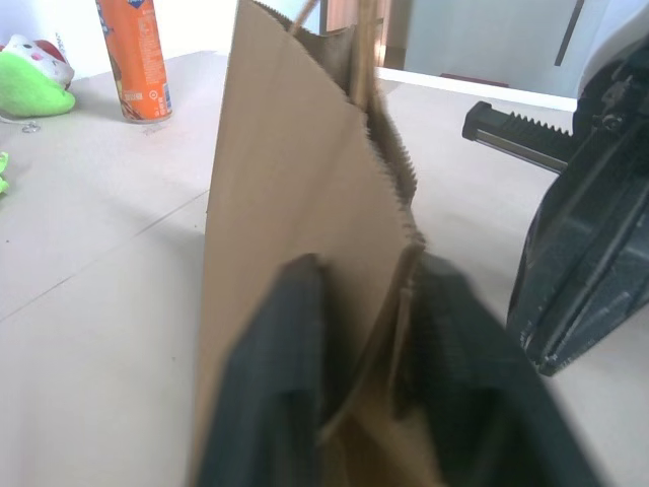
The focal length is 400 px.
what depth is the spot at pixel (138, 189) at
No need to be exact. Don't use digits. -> Thirty-three centimetres
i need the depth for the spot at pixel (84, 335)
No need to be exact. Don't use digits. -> Twenty-one centimetres
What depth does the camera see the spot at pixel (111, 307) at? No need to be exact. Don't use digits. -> Twenty-three centimetres
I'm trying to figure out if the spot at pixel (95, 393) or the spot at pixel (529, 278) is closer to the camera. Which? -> The spot at pixel (529, 278)
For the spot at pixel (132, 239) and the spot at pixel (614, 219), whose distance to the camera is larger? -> The spot at pixel (132, 239)
